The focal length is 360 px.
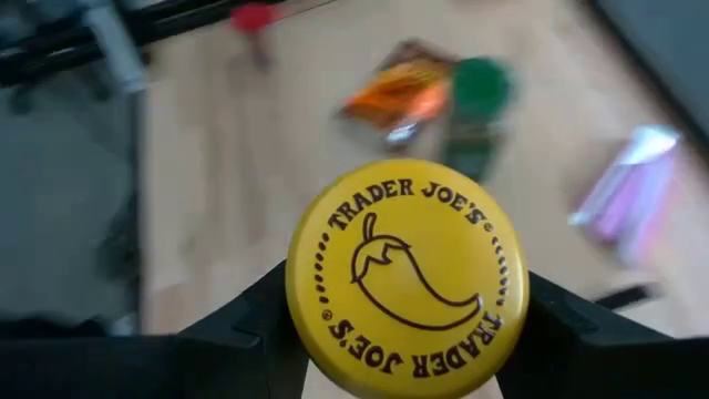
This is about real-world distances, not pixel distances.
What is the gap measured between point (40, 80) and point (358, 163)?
65.3 centimetres

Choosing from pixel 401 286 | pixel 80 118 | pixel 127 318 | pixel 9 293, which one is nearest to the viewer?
pixel 401 286

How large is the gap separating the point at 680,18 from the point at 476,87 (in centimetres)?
53.8

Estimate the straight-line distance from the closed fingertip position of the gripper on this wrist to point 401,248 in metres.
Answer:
0.040

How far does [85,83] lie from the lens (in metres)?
0.637

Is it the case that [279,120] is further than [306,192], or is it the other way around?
[279,120]

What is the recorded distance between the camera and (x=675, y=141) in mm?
454

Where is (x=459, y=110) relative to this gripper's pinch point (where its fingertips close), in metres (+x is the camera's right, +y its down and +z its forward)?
(0.051, -0.075, 0.113)

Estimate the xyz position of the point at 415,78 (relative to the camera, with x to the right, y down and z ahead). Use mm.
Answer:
(55, -122, 353)

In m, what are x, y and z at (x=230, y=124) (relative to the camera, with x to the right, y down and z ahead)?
(-0.201, -0.120, 0.556)

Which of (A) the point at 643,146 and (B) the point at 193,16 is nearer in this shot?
(A) the point at 643,146

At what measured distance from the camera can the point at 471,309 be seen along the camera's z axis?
0.217 feet

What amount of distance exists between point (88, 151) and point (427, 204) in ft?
2.271

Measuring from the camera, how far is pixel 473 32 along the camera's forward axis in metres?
0.568

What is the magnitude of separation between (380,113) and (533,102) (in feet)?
0.959

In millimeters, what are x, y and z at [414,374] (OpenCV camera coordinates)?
(10, 31, 64)

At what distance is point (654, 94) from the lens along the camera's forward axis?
1.589 feet

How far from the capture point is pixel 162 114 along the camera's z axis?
0.582 m

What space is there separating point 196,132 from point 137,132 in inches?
4.09

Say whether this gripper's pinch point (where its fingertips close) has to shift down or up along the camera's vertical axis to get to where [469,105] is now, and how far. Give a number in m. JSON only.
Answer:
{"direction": "up", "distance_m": 0.077}

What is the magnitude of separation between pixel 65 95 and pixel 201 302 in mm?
491

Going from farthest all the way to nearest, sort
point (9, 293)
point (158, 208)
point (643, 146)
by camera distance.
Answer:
point (9, 293) → point (158, 208) → point (643, 146)

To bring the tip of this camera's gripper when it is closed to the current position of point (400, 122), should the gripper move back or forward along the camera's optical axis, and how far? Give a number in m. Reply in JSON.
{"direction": "forward", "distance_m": 0.216}

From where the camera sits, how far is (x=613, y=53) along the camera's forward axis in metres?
0.520

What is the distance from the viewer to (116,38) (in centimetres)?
58.7

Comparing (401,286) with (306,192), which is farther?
(306,192)

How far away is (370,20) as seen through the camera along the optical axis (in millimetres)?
606
